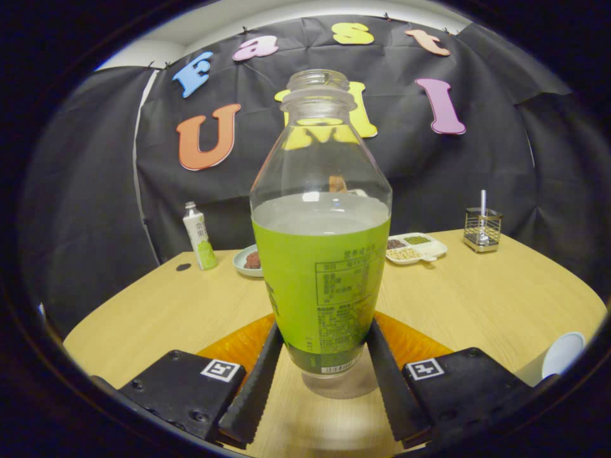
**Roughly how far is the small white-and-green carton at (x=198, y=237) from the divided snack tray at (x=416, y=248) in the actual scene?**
Close to 55.0cm.

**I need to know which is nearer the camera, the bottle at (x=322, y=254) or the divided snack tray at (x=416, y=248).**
That would be the bottle.

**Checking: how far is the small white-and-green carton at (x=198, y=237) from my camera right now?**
49.5cm from the camera.

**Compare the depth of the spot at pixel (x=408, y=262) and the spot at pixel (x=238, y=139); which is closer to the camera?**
Should be the spot at pixel (x=408, y=262).

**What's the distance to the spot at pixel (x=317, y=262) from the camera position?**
Approximately 7.8cm.

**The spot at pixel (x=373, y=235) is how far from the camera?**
Somewhere near 7.9cm.

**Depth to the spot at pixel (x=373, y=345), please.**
The camera is 10.0cm from the spot at pixel (x=373, y=345).

